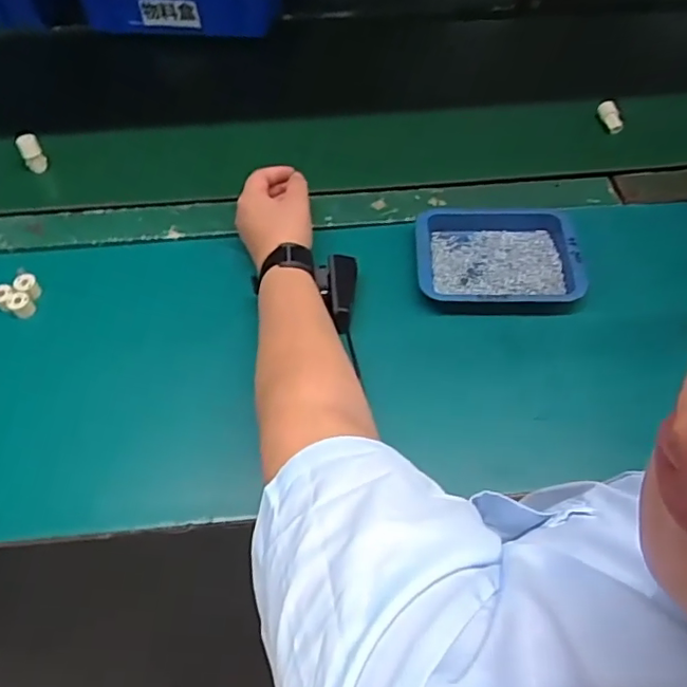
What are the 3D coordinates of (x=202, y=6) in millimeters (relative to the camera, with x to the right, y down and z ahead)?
(-195, -465, 826)

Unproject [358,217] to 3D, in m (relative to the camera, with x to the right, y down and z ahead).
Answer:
(0.016, -0.136, 0.644)

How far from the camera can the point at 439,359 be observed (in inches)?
21.77

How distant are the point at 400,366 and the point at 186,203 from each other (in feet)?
1.008

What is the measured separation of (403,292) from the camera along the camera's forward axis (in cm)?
59.0

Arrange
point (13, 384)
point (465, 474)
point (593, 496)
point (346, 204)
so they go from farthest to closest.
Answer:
point (13, 384) → point (346, 204) → point (465, 474) → point (593, 496)

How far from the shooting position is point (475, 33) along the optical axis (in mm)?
902

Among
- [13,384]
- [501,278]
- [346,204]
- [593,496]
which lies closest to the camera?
[593,496]

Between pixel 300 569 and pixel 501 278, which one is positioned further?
pixel 501 278

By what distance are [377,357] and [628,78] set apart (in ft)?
2.538

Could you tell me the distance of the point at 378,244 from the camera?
62.7 centimetres

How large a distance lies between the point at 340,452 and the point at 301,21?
786 mm

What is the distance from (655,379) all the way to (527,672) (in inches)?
17.42

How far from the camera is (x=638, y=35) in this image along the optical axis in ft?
3.074

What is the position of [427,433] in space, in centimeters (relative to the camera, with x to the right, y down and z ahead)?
(7.1, 7.6, 50.3)

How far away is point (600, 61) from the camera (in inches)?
37.76

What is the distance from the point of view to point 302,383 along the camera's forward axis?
382mm

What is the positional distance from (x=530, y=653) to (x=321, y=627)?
0.264 feet

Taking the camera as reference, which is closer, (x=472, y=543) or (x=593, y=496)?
(x=472, y=543)

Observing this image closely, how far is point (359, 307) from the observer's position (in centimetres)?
57.5

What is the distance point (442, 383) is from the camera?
0.539 m

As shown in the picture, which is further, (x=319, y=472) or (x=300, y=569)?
(x=319, y=472)

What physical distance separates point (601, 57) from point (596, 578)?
3.246 ft
